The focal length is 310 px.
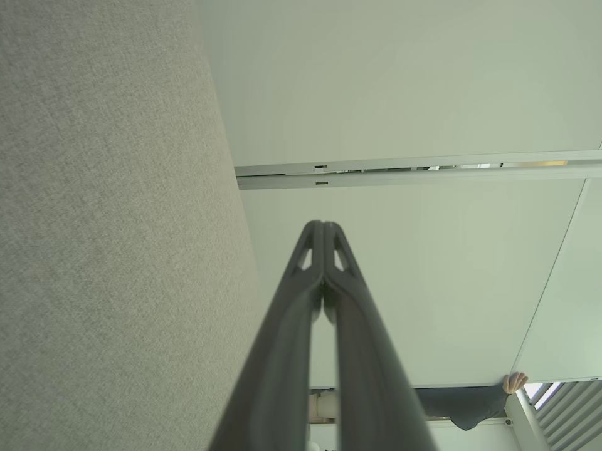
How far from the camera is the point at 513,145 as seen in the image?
2.463ft

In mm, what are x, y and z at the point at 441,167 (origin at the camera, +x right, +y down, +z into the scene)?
(382, -158, 805)

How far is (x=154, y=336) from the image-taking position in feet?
0.820

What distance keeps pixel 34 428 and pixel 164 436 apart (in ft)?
0.434

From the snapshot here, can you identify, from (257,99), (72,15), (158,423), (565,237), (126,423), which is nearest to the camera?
(72,15)

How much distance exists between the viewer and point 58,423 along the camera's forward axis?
0.561 feet

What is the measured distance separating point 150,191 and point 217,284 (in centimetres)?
16.0

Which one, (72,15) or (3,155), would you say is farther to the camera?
(72,15)

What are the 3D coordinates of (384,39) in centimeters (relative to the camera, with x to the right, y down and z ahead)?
(18.5, -41.4, 65.1)

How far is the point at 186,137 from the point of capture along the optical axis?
302 mm

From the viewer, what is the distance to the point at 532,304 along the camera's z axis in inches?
40.76

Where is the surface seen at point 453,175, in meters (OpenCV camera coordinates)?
(0.417, -0.137, 0.809)

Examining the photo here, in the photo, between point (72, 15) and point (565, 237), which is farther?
point (565, 237)

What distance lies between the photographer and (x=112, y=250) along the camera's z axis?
20.7cm

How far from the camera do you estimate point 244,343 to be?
47.0 centimetres

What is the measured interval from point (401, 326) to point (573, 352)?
70.3 centimetres

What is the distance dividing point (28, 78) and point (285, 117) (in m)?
0.658

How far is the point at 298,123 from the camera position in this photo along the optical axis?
77.3 cm

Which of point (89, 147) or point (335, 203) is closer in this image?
point (89, 147)

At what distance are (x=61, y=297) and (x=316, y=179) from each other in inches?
28.75

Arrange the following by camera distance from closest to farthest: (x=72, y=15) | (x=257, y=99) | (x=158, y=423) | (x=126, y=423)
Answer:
(x=72, y=15) → (x=126, y=423) → (x=158, y=423) → (x=257, y=99)

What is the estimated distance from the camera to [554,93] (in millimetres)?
674

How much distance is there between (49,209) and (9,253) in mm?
29
